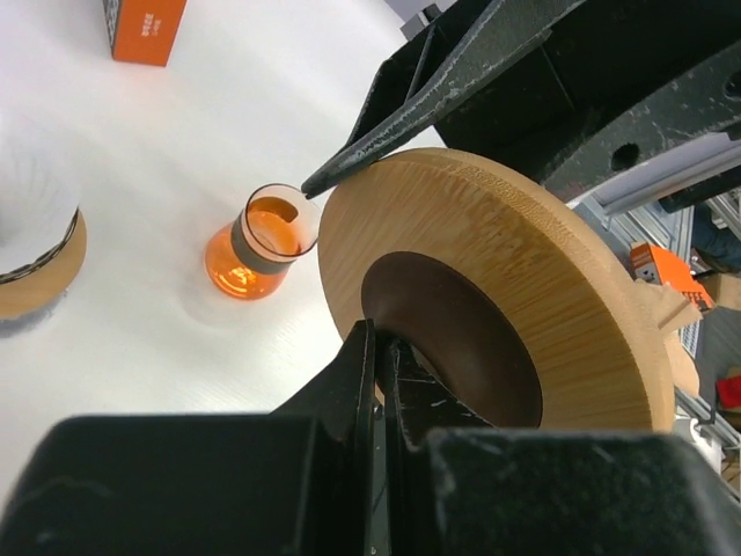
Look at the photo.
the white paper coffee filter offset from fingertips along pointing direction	15 cm
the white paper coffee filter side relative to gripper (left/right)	Left
